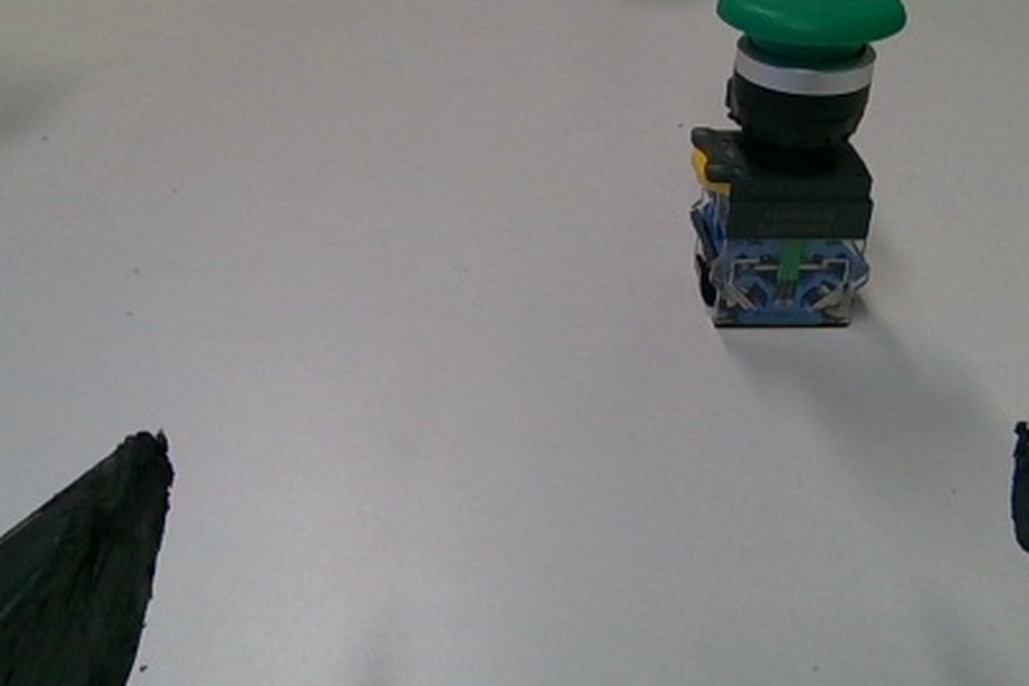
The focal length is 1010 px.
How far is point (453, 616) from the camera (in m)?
0.178
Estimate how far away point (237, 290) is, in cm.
26.4
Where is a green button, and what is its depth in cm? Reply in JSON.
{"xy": [799, 16], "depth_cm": 20.3}
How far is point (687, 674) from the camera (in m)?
0.167
